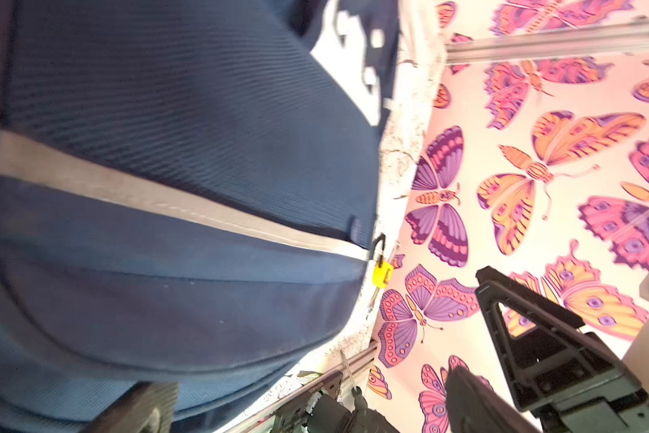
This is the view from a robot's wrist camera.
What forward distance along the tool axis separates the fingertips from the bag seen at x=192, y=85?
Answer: Roughly 0.047 m ahead of the tips.
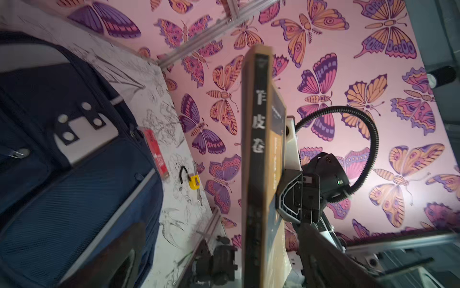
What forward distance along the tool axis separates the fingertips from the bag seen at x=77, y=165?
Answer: Roughly 0.164 m ahead of the tips.
